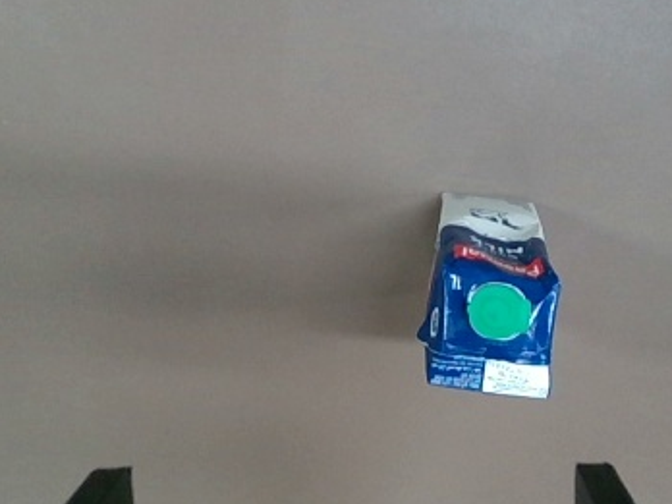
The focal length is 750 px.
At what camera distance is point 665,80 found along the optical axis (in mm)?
559

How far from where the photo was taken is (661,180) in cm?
57.8

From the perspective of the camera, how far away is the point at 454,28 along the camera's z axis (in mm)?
571

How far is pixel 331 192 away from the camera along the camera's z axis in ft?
2.02

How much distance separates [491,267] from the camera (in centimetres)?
43.0

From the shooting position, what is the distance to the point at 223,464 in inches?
26.98

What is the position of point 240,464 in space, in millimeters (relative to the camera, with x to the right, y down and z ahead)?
(-83, 187, 683)

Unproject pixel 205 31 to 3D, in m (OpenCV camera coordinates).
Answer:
(-0.103, -0.176, 0.598)

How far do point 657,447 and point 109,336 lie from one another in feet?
1.58

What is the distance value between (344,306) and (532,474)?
0.22m

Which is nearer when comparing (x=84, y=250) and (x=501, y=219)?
(x=501, y=219)

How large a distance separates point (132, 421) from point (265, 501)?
0.451ft

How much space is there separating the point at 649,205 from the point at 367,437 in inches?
12.21

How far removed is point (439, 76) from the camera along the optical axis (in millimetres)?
582

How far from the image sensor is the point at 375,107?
594 millimetres

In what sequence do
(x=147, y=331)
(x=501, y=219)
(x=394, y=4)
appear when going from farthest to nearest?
(x=147, y=331) > (x=394, y=4) > (x=501, y=219)

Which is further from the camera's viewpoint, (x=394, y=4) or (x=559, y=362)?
(x=559, y=362)

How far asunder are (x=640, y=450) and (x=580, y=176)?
9.70 inches

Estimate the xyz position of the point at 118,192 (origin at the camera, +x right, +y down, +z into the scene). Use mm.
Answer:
(-179, -51, 638)

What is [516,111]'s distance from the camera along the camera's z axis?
0.58m

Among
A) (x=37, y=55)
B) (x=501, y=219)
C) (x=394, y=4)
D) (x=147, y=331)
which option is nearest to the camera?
(x=501, y=219)

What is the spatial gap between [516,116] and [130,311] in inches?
14.35

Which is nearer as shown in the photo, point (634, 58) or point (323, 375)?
point (634, 58)
